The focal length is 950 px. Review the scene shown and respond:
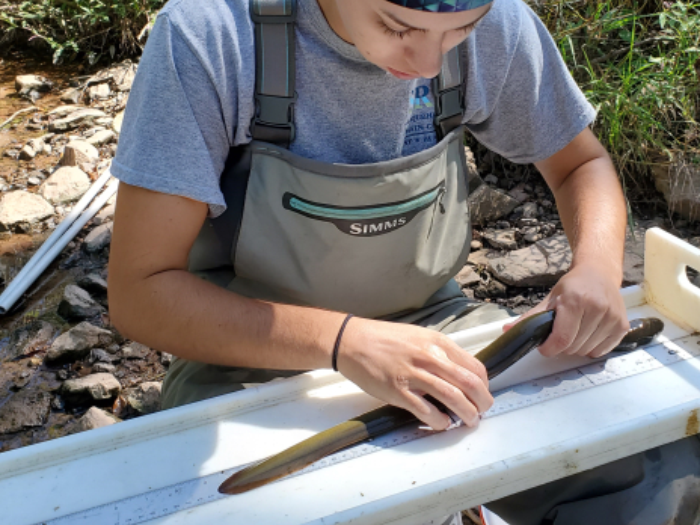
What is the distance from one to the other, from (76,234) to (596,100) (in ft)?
6.97

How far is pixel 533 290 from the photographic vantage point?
3372 mm

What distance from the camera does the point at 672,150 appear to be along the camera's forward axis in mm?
3387

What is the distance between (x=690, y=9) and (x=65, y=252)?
105 inches

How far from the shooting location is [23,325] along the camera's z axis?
3447mm

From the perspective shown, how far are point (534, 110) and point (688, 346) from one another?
2.05 ft

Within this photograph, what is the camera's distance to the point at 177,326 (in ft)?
5.84

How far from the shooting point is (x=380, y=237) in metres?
1.95

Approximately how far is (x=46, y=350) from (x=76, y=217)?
78cm

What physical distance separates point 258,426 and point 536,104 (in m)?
0.96

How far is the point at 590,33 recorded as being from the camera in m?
3.62

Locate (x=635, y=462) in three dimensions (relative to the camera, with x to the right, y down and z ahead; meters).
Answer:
(0.50, 0.35, 1.66)

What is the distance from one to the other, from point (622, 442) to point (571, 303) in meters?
0.32

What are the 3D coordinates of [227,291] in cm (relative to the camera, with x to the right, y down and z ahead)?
(-23, 5, 183)

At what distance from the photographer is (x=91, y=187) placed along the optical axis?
13.7 ft

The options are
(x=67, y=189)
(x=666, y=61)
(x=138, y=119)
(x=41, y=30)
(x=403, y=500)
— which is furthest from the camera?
(x=41, y=30)

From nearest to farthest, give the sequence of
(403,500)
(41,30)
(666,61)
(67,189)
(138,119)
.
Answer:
1. (403,500)
2. (138,119)
3. (666,61)
4. (67,189)
5. (41,30)

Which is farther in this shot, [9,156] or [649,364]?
[9,156]

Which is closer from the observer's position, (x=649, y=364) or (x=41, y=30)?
(x=649, y=364)

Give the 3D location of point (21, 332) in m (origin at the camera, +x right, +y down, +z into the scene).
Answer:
(-1.14, 0.24, 3.41)

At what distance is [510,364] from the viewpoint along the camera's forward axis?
177 cm

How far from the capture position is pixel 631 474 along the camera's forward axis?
165 centimetres
